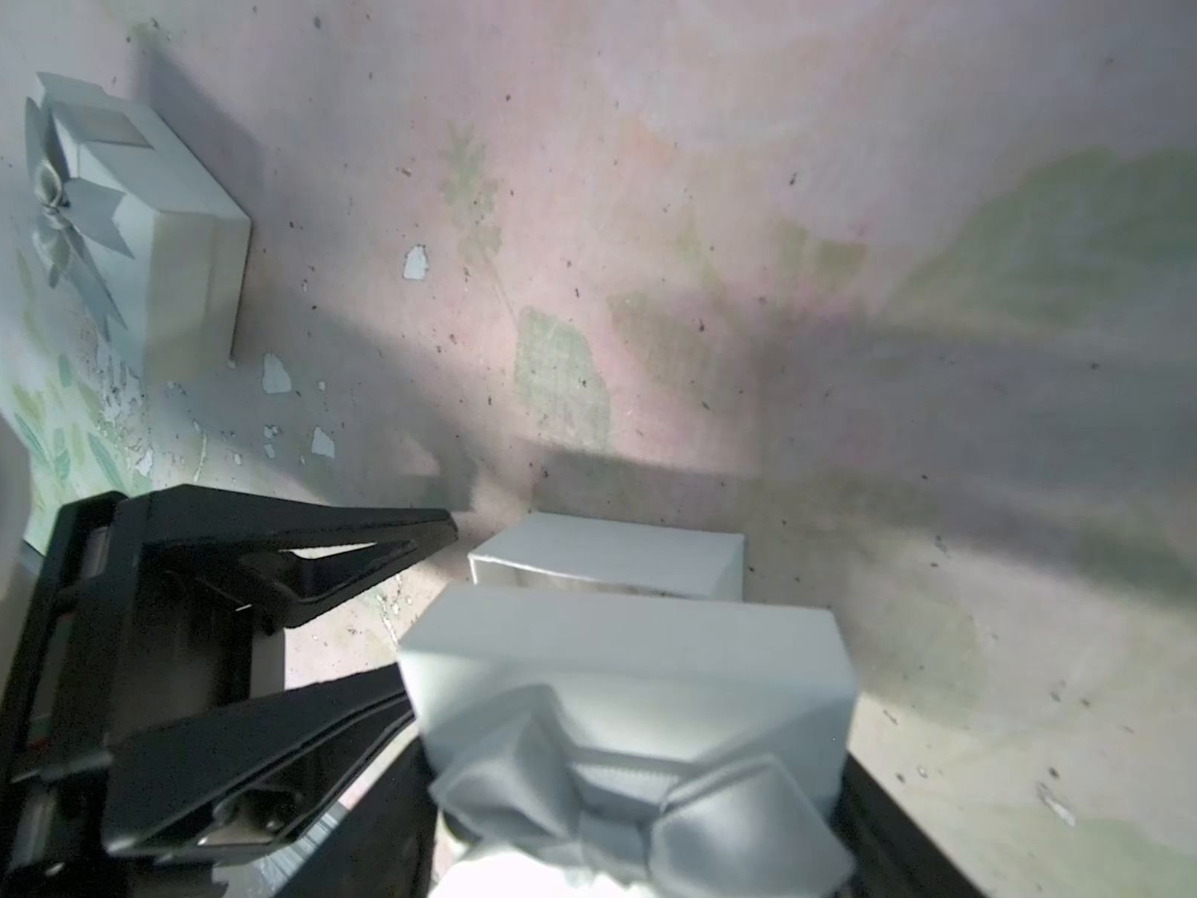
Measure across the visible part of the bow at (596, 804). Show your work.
Actual size ~ 5.7 cm
Opposite edges: (439, 777), (845, 847)
Apparent size = sqrt((845 - 439)**2 + (847 - 777)**2) = 412 px
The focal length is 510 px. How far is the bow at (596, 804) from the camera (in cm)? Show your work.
Depth = focal length * actual size / apparent size = 510 * 5.7 / 412 = 7.1 cm
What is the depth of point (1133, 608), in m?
0.11
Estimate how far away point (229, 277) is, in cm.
20.4
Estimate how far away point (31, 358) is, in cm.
33.6
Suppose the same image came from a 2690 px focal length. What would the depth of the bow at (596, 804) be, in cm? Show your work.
Depth = focal length * actual size / apparent size = 2690 * 5.7 / 412 = 37.2 cm
